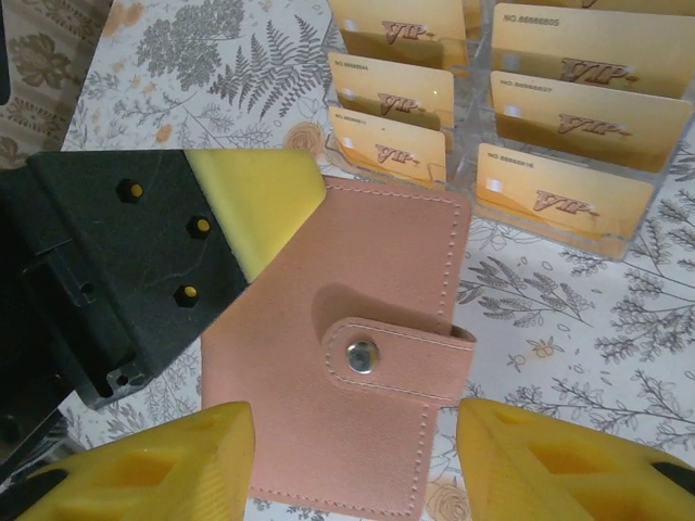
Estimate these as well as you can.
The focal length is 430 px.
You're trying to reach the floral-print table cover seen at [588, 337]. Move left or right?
right
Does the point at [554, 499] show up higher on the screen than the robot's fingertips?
no
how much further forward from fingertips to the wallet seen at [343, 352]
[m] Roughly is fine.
0.03
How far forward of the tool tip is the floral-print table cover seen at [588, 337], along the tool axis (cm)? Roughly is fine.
12
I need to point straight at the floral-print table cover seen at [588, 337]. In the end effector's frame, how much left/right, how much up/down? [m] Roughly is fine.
right: 0.13, down: 0.07
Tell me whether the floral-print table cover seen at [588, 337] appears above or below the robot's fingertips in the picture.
above
